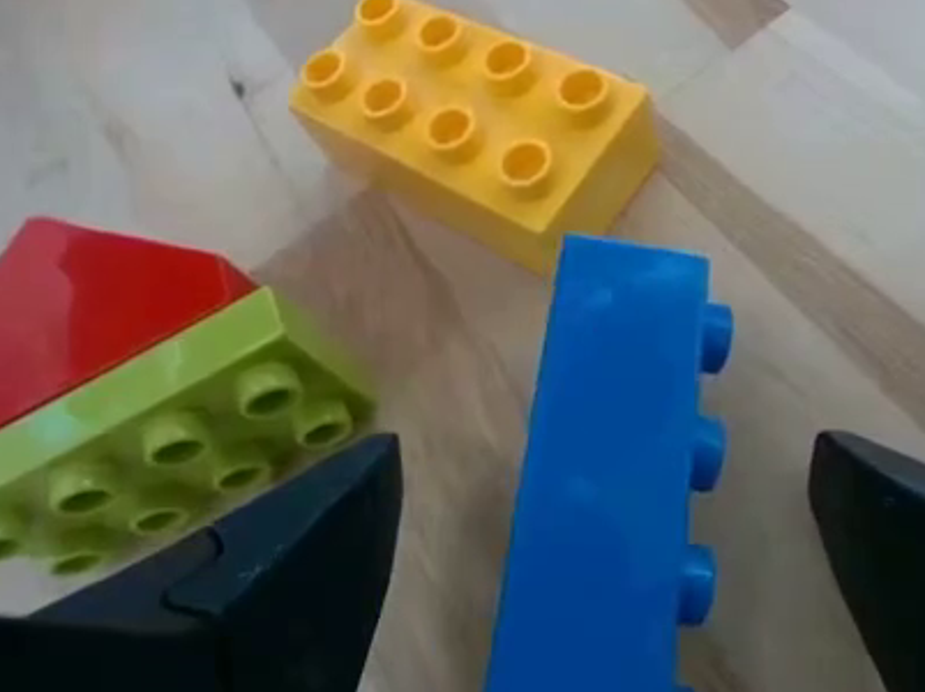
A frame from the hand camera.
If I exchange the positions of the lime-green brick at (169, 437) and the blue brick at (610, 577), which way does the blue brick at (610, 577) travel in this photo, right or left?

left

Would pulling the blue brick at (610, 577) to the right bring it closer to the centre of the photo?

no

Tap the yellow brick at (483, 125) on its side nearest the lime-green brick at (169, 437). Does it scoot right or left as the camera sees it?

right

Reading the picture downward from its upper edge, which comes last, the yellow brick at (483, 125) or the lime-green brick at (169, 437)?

the lime-green brick

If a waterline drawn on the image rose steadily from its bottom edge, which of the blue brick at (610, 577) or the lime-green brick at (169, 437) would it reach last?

the lime-green brick

